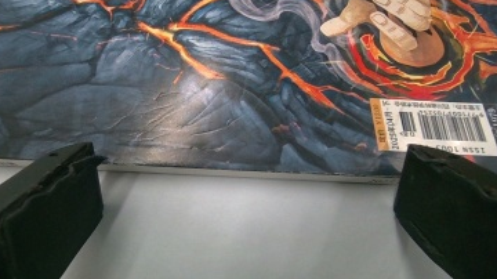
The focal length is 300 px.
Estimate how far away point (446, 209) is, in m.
0.071
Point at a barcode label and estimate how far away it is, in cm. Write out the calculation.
Position in the image: (452, 126)
Endpoints: (375, 124), (494, 130)
Span in the image = √((494 − 375)² + (130 − 124)²) = 119 px
True span ≈ 4.1 cm
Depth = focal length × true span ÷ span in the image = 300 × 4.1 ÷ 119 = 10.3 cm
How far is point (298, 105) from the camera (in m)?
0.107
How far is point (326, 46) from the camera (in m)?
0.119
